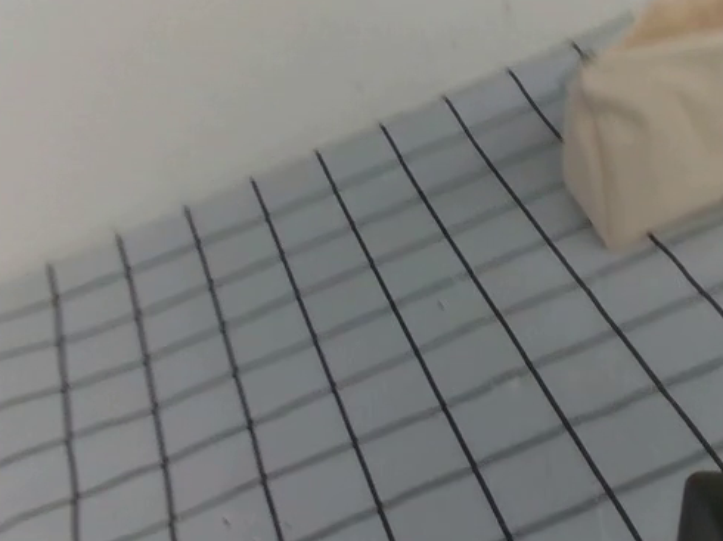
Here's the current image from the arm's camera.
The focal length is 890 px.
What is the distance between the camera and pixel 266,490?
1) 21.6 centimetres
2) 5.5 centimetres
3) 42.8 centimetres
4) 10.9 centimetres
3)
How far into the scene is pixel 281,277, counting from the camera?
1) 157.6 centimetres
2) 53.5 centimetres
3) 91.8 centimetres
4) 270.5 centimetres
2)
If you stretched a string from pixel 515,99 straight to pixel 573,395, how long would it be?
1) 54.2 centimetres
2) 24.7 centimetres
2)
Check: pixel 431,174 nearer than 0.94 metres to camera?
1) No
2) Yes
2)
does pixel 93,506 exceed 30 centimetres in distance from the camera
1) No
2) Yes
2)
